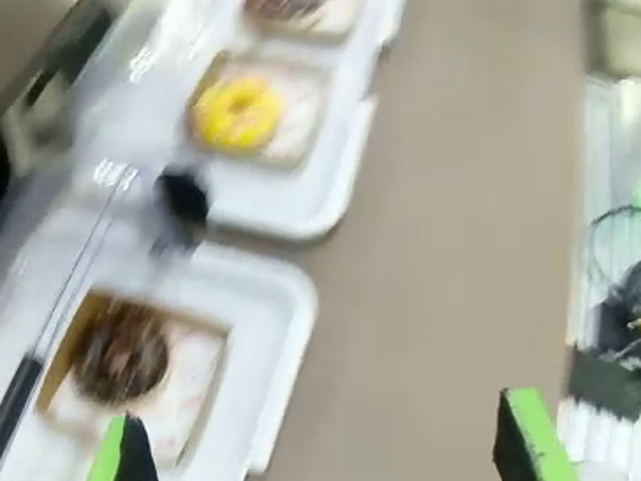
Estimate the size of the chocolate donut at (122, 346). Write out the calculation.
Actual size ≈ 9.1 cm
Edge pixels: (100, 400), (146, 308)
Size in the image = √((146 − 100)² + (400 − 308)²) = 103 px
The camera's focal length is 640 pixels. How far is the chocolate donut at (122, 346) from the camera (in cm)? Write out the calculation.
Depth = focal length × actual size ÷ size in the image = 640 × 9.1 ÷ 103 = 56.5 cm
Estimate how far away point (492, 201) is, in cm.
64.5
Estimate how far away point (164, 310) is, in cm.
57.0
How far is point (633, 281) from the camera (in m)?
0.73
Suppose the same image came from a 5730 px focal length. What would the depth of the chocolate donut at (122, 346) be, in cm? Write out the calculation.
Depth = focal length × actual size ÷ size in the image = 5730 × 9.1 ÷ 103 = 506.2 cm
